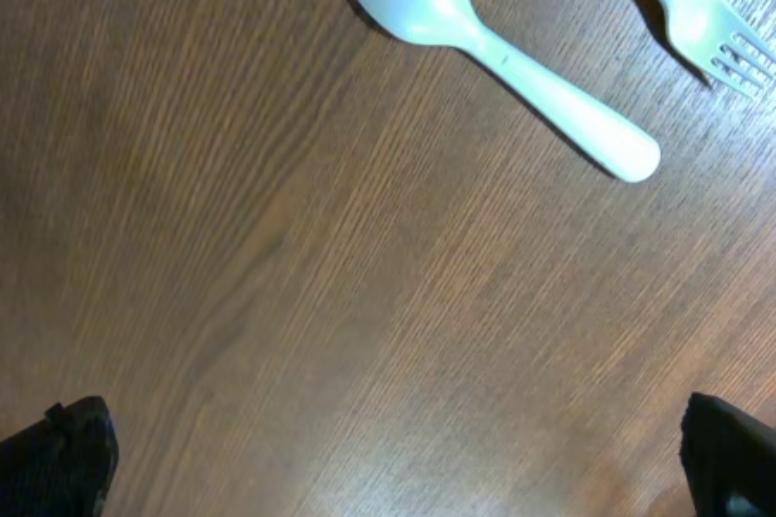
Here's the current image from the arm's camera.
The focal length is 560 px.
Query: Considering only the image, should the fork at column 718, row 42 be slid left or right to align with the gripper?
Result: Left.
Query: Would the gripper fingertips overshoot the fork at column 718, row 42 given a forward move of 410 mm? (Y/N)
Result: Y.
